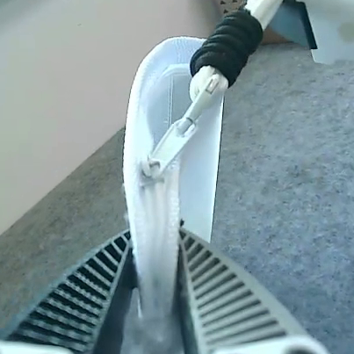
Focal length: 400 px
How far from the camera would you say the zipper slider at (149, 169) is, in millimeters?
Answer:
121 mm.
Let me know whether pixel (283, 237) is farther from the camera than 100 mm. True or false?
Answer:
True.
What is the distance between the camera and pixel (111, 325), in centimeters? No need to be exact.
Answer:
10 cm.
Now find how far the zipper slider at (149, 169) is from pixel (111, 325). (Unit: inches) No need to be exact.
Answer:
2 in.
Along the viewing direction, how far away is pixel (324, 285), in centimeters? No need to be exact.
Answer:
28 cm.
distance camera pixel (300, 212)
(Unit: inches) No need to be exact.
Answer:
13 in.
